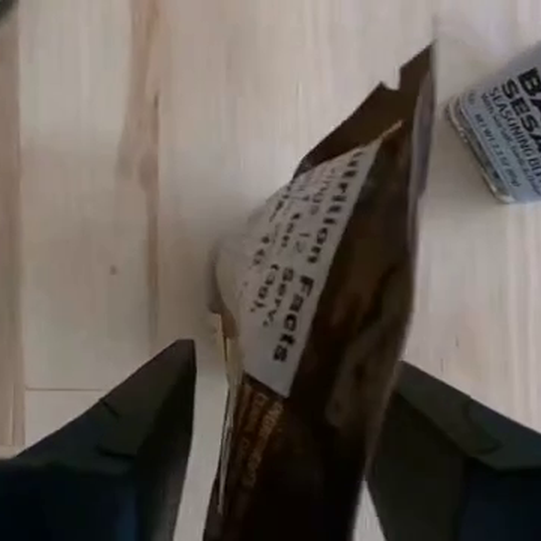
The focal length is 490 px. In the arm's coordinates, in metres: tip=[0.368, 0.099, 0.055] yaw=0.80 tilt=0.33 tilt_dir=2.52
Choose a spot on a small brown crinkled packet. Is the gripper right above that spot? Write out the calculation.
Small brown crinkled packet: at (316, 265)
Where the gripper would land: (268, 355)
Error right in the picture ≈ 0.005 m
Error up in the picture ≈ 0.021 m
Picture right, in the arm's axes = (cos(yaw), sin(yaw)) = (cos(0.80), sin(0.80)) = (0.697, 0.717)
Picture up, in the arm's axes = (-sin(yaw), cos(yaw)) = (-0.717, 0.697)
Move = error right * picture right + error up * picture up = 0.005 * (0.697, 0.717) + 0.021 * (-0.717, 0.697) = (-0.012, 0.018) m
New position = tip + move = (0.368, 0.099) + (-0.012, 0.018) = (0.356, 0.117) m
Length of the move = sqrt((-0.012)^2 + 0.018^2) = 0.022 m
Lined up (within 0.02 m)? 0.022 >= 0.02, so no
